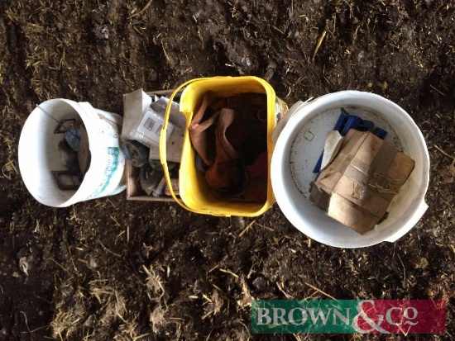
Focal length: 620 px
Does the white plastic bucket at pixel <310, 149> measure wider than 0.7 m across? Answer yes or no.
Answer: No.
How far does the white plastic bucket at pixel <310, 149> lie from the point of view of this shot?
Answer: Around 1.4 m.
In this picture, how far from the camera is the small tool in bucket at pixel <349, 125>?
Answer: Around 1.3 m.
